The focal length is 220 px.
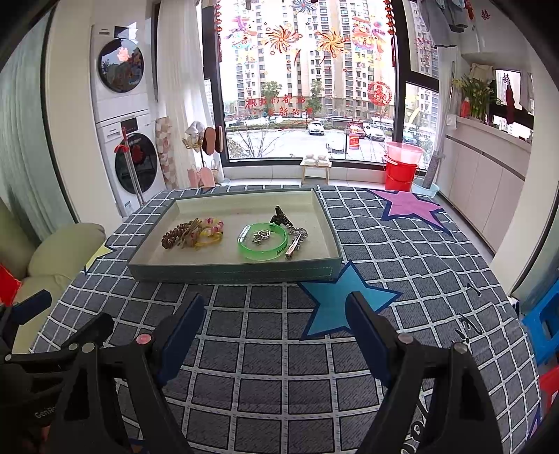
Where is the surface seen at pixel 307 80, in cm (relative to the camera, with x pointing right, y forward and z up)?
(30.9, 155.4, 144.2)

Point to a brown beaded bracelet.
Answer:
(173, 236)

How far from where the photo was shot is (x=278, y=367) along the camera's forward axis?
175mm

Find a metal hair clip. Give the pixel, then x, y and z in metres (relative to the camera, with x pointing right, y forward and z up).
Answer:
(297, 241), at (0.034, 0.309, -0.004)

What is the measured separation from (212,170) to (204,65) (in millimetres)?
1096

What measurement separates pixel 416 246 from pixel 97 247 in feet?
2.653

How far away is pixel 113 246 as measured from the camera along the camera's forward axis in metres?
0.346

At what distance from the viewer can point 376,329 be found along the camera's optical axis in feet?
0.253

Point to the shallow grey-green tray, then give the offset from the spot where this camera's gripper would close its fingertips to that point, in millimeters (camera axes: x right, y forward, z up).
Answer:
[238,272], offset (-43, 121, -4)

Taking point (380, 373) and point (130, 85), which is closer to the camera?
point (380, 373)

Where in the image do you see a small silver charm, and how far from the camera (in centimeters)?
[260, 236], 33.1 centimeters

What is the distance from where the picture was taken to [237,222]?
1.242 ft

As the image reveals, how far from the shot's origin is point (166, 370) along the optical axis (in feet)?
0.200

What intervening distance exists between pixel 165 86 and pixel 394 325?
233.4cm

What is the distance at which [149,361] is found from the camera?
0.060m

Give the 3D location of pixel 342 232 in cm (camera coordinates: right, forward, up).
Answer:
(11.3, 34.3, 1.0)

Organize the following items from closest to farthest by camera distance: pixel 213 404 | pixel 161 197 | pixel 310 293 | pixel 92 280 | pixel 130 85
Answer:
pixel 213 404 < pixel 310 293 < pixel 92 280 < pixel 161 197 < pixel 130 85

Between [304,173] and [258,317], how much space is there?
1832mm

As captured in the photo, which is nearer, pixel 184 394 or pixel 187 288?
pixel 184 394

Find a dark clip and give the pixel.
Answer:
(281, 218)

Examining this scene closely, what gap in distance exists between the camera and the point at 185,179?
75.33 inches

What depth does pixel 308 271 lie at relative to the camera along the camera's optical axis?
252 mm
